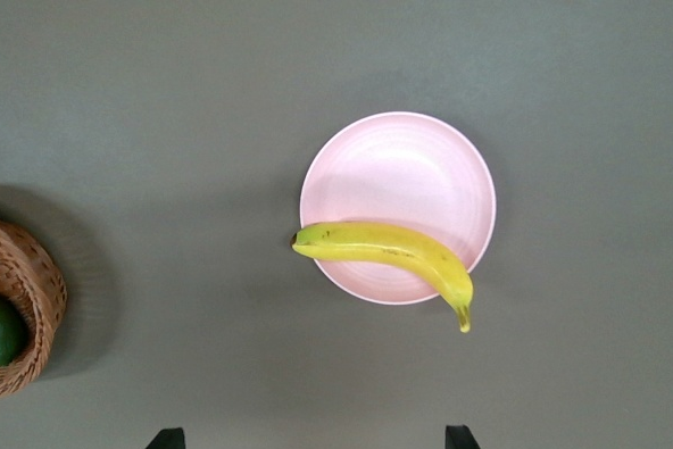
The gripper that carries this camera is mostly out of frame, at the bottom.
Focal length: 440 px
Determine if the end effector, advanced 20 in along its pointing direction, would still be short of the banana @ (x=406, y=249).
No
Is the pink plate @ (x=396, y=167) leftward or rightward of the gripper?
Right
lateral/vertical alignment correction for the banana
Right: 2.9 in, up: 2.1 in
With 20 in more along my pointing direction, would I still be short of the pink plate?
No
